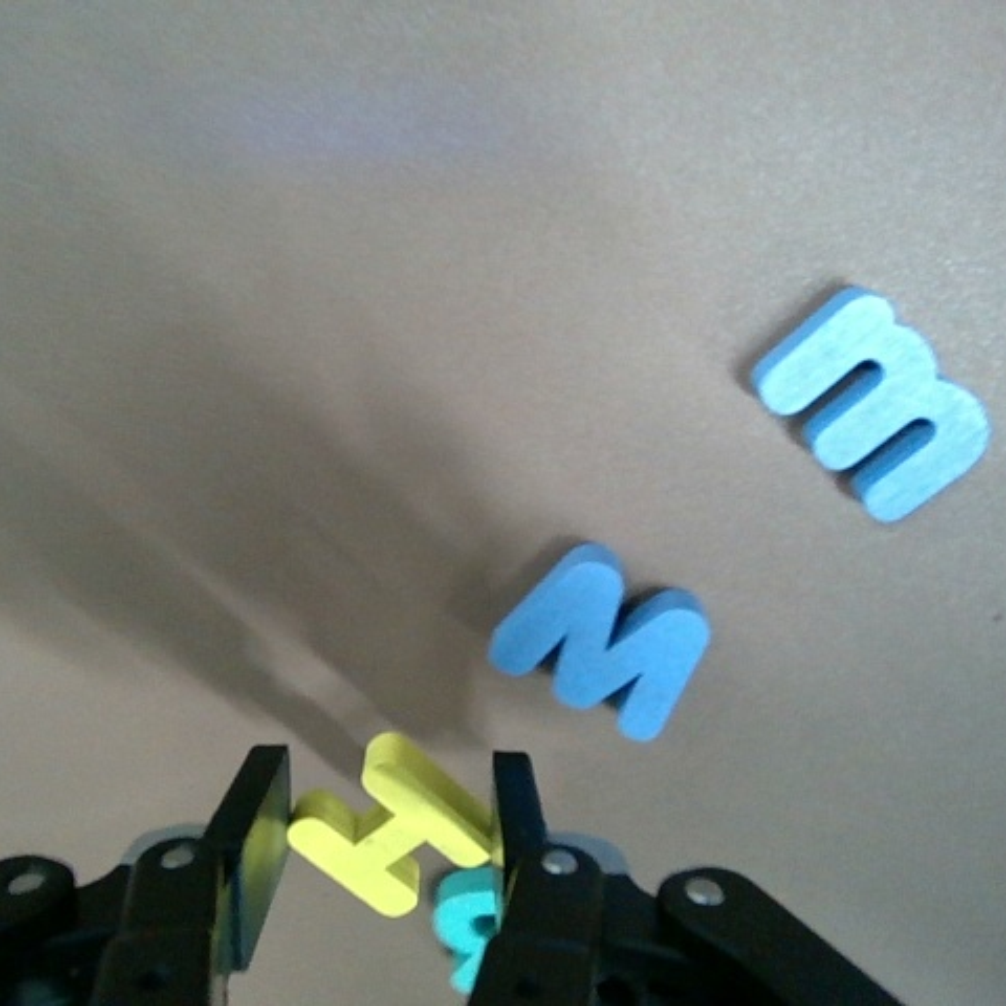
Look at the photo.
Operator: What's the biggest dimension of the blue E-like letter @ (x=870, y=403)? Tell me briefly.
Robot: It's 38 mm long.
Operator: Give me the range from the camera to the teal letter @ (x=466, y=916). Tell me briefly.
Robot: It's roughly 192 mm from the lens.
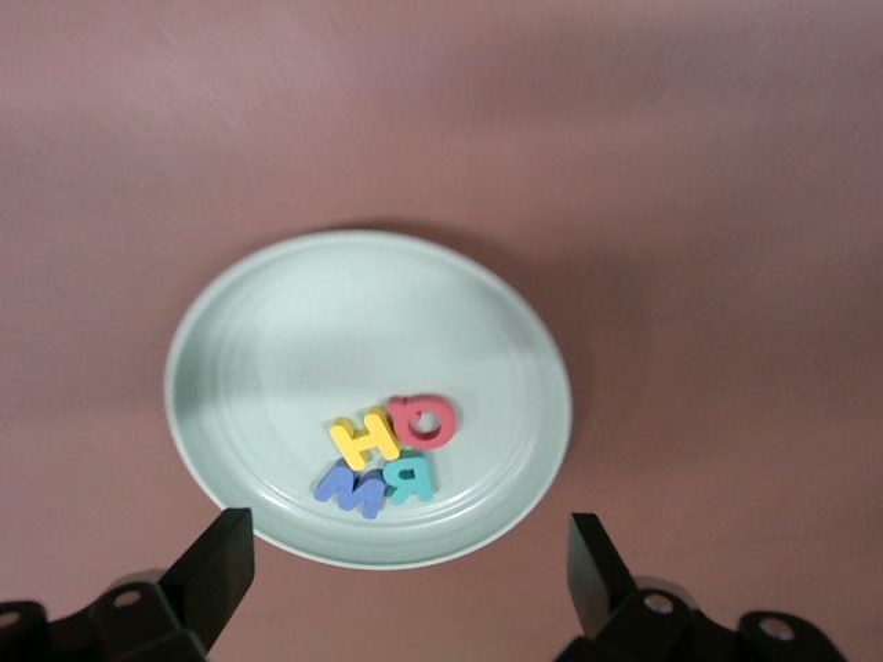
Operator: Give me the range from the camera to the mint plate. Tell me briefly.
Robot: It's roughly 273 mm from the lens.
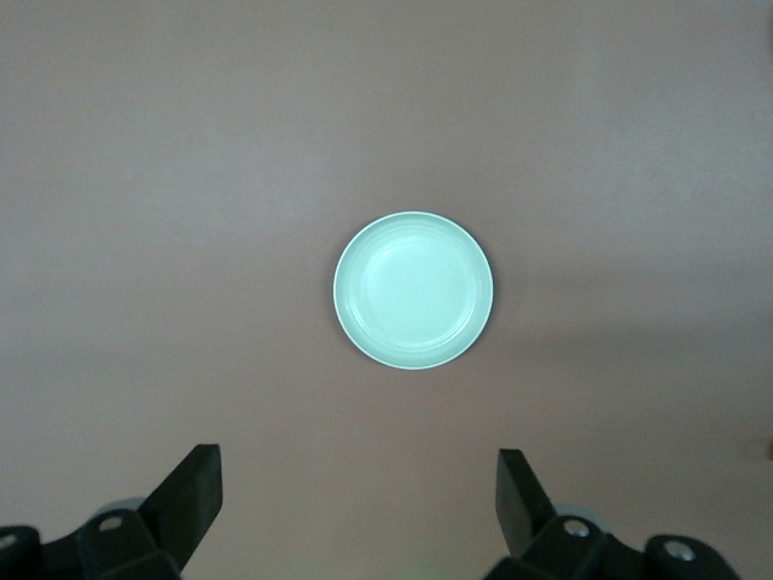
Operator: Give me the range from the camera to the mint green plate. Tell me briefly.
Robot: It's roughly 608 mm from the lens.
